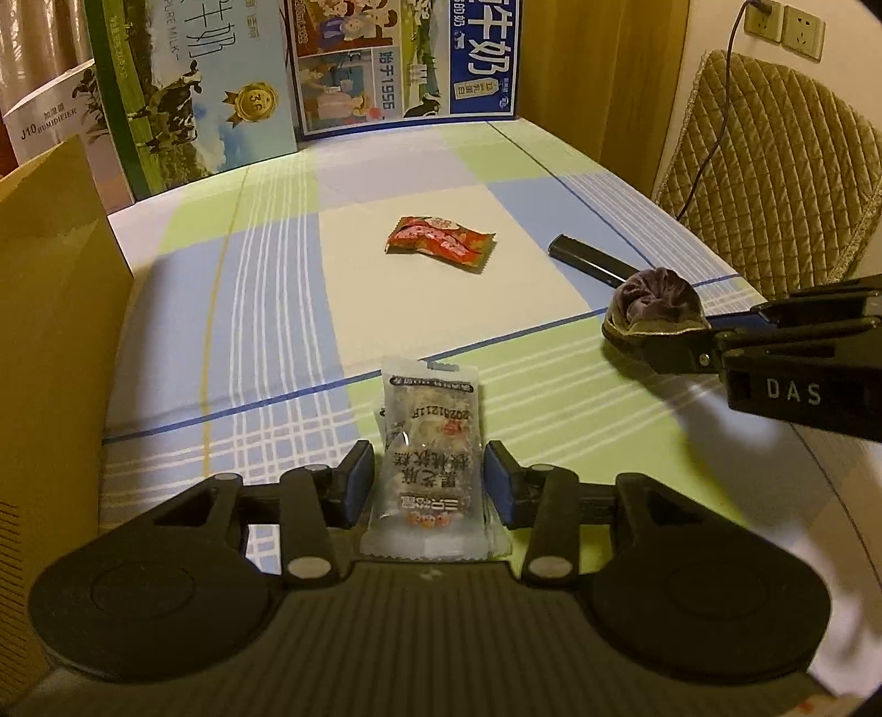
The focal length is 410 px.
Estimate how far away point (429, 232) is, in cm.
26.2
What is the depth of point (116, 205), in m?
0.349
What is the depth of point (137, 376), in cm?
19.8
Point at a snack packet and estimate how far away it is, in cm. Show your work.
Position in the image: (439, 237)
Edge pixels: (393, 231), (490, 250)
Span in the image = √((490 − 393)² + (250 − 231)²) = 99 px
Actual span ≈ 6.6 cm
Depth = focal length × actual span ÷ span in the image = 410 × 6.6 ÷ 99 = 27.3 cm
